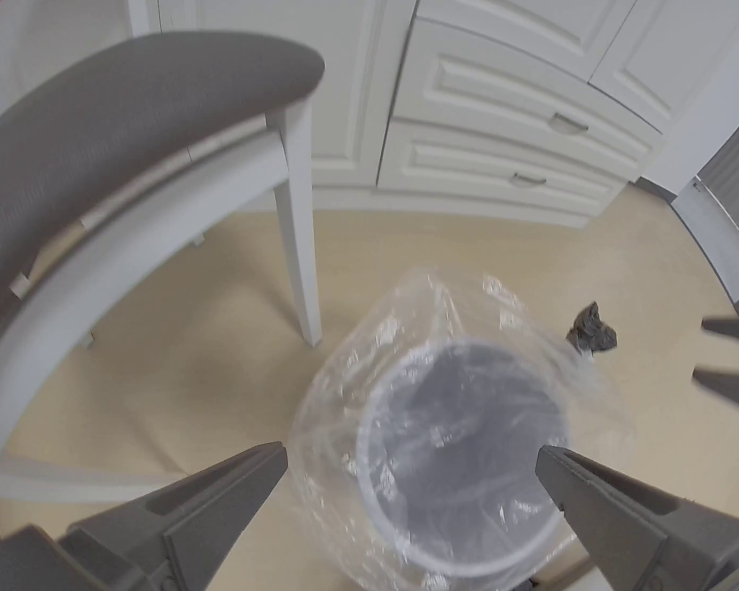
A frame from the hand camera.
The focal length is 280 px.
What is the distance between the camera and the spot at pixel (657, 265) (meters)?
0.85 m
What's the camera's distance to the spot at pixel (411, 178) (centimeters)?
62 cm
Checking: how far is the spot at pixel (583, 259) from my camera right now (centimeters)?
75 cm
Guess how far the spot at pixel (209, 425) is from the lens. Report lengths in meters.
0.41 m
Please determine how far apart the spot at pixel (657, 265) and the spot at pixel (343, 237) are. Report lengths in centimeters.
136 cm
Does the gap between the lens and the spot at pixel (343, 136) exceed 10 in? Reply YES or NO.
YES
